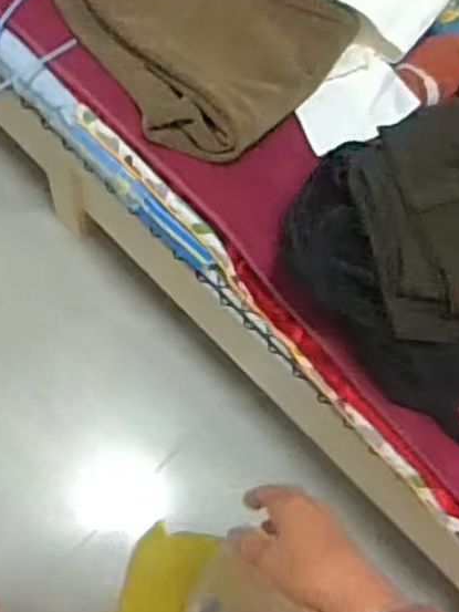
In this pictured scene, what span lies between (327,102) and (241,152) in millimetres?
169

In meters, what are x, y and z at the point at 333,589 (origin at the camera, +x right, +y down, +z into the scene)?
(0.066, 0.185, 0.517)

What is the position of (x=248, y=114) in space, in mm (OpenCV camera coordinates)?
(19, -220, 893)

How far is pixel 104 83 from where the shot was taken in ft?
3.07

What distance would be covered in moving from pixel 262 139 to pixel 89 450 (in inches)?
24.71

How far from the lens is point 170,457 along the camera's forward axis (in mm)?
1311

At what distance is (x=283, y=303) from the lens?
90.6 cm

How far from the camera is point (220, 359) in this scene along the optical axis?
131.6 centimetres

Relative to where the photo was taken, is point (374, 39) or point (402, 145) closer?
point (402, 145)

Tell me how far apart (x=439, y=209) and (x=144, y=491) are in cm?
73.0

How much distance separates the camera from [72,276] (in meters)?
1.29

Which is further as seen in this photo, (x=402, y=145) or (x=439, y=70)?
(x=439, y=70)

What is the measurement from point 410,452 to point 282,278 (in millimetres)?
245

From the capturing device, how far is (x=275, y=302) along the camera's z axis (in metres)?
0.92

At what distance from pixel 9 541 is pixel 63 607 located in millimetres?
136

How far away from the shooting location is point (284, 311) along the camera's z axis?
91.8 cm

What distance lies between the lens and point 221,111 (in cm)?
89.4

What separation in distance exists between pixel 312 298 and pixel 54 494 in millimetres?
638

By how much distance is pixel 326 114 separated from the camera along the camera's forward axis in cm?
99.1

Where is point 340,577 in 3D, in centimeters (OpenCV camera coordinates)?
(7.1, 17.8, 52.1)
